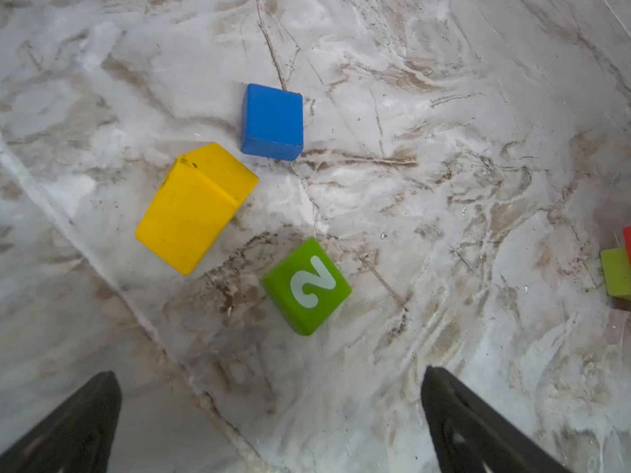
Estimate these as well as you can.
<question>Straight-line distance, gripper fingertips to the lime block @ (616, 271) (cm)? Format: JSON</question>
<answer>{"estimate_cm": 26.5}</answer>
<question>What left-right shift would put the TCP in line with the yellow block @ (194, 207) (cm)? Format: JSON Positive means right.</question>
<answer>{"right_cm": -3.0}</answer>
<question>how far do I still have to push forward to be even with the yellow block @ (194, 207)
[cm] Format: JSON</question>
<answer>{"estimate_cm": 5.2}</answer>
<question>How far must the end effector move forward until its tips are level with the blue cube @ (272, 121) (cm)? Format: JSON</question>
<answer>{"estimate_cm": 9.5}</answer>
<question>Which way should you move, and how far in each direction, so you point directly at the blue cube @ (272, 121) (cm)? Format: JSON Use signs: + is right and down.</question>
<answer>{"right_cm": 0.1, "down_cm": -5.9}</answer>
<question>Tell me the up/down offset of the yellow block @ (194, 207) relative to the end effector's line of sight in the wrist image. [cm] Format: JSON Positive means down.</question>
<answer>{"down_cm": -3.5}</answer>
